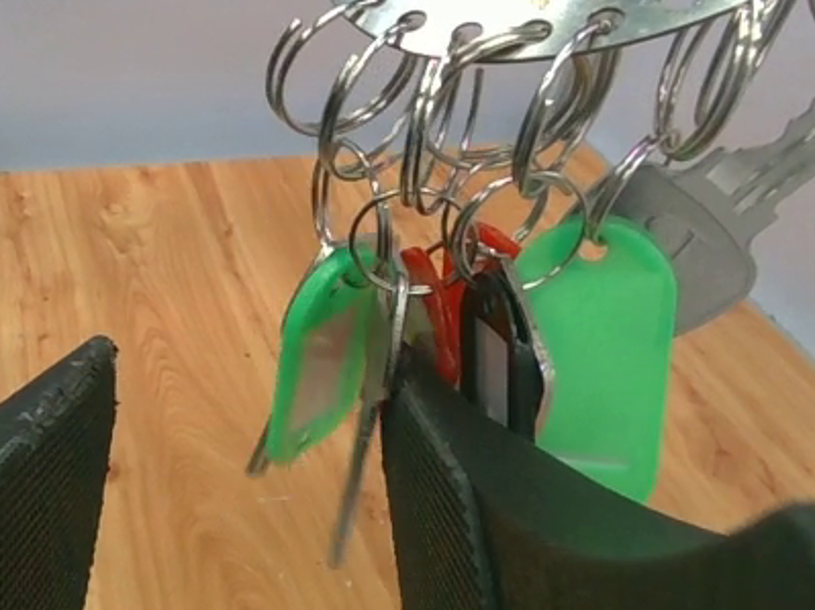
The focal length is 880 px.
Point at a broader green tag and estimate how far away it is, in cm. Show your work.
Position in the image: (603, 305)
Edge pixels: (550, 360), (668, 360)
Apparent size = 668 − 550 = 118 px
Physical size ≈ 1.6 cm
Distance = focal length × physical size / apparent size = 880 × 1.6 / 118 = 11.9 cm
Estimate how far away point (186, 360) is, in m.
0.64
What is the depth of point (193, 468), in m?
0.57
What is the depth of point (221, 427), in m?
0.60
